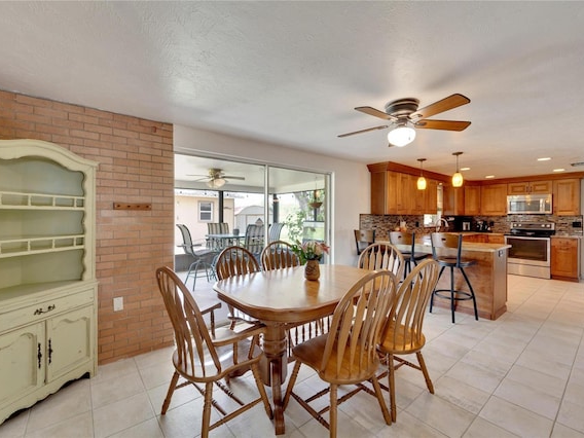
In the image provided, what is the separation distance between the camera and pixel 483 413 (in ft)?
6.09

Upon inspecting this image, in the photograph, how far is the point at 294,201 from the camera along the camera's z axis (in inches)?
171

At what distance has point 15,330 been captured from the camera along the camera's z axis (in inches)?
71.8

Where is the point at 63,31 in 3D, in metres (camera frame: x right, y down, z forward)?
(-1.15, -0.94, 1.43)

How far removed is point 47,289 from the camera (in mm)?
2019

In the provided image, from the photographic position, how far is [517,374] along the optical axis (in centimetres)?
231

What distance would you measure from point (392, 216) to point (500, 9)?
4690 millimetres

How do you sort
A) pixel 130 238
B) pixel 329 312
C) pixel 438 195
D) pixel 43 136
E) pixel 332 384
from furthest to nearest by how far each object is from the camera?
pixel 438 195 > pixel 130 238 > pixel 43 136 > pixel 329 312 > pixel 332 384

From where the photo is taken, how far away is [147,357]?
266 centimetres

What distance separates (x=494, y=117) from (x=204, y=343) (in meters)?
3.15

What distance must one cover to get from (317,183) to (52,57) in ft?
11.4

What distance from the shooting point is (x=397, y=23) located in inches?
53.8

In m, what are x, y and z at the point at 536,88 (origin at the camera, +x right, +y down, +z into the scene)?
(1.76, -0.94, 2.07)

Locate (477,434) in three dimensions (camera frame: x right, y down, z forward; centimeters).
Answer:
(109, 126, 168)

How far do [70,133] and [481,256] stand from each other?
453 centimetres

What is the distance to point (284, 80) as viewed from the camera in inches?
77.4

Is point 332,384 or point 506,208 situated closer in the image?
point 332,384

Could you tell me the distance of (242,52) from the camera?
162cm

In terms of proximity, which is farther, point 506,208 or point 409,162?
point 506,208

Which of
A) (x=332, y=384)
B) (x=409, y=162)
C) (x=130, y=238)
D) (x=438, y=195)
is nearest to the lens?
(x=332, y=384)

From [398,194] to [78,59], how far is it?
4.72 metres

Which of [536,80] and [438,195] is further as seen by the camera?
[438,195]

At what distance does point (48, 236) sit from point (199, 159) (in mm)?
1610
